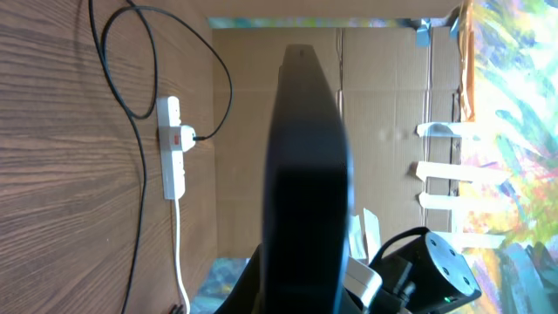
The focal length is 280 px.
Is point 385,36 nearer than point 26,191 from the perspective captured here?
No

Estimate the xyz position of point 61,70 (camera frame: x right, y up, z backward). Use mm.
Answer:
(-239, 96, -307)

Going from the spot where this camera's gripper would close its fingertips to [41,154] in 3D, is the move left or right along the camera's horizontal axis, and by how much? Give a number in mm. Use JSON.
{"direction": "left", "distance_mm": 238}

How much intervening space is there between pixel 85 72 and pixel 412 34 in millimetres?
959

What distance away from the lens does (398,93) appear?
0.964 m

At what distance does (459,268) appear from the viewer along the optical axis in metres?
0.252

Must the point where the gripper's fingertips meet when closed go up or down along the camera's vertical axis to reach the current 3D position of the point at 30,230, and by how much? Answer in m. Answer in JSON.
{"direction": "down", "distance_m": 0.036}

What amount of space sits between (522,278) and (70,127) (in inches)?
56.23

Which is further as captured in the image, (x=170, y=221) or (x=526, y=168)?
(x=526, y=168)

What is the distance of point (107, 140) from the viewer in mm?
387

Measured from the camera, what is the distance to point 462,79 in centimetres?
95.5

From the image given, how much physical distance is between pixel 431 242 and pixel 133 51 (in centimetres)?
49.0

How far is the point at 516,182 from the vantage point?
996 mm

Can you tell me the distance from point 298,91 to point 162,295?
0.611 m

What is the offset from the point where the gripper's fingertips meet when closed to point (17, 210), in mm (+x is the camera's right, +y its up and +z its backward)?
(-239, -15, -160)

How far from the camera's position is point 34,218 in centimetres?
27.3

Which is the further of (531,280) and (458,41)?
(531,280)

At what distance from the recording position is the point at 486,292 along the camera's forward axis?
104.3 centimetres

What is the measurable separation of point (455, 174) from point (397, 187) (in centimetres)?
21.1

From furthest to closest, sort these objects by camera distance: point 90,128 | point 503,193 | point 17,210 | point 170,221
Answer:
point 503,193, point 170,221, point 90,128, point 17,210

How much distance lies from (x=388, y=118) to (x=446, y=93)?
21.4cm

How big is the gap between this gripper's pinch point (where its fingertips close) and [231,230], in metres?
0.972

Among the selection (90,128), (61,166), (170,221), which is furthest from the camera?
(170,221)

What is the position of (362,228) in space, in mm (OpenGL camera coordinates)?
(297, -257, -1018)

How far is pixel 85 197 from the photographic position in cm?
34.2

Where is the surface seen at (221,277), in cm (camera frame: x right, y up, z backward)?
(-21.4, -44.5, -104.4)

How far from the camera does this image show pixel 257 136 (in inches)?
39.08
